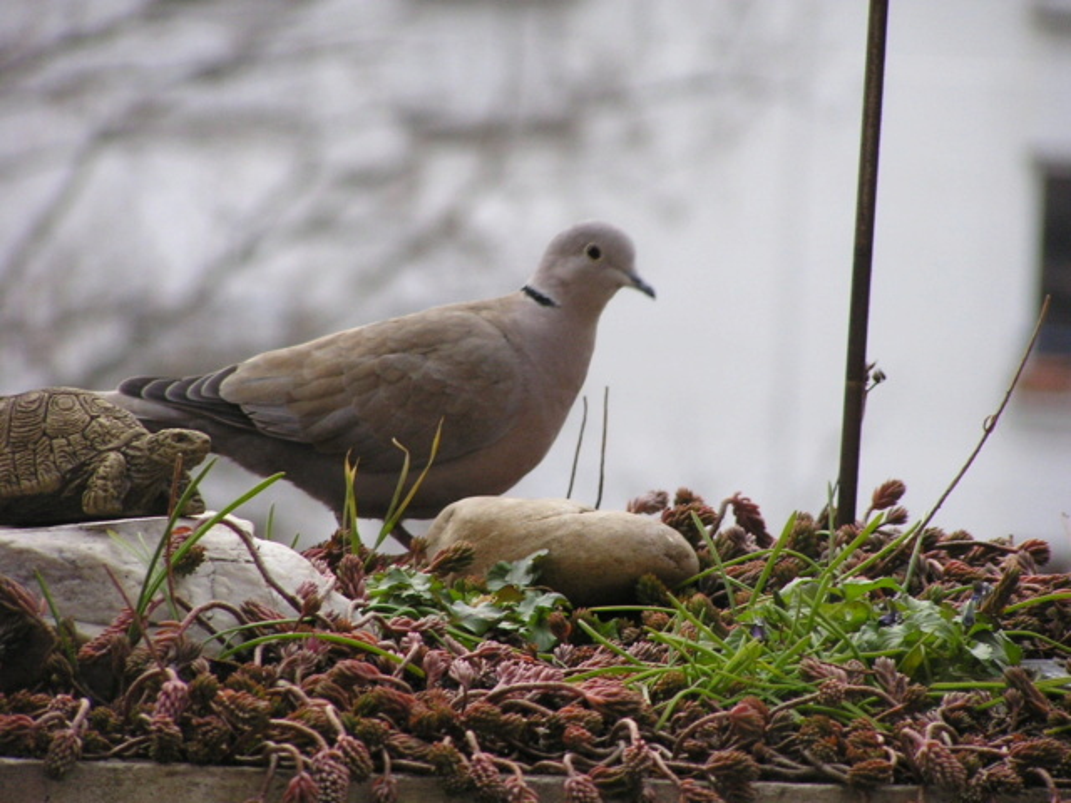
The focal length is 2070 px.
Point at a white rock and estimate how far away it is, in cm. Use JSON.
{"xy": [571, 544], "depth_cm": 92.4}
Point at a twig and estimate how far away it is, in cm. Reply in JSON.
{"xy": [981, 440], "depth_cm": 82.6}
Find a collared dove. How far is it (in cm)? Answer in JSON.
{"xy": [414, 388], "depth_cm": 115.6}
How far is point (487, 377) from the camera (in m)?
1.15
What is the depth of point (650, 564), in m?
0.92
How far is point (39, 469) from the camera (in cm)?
82.8
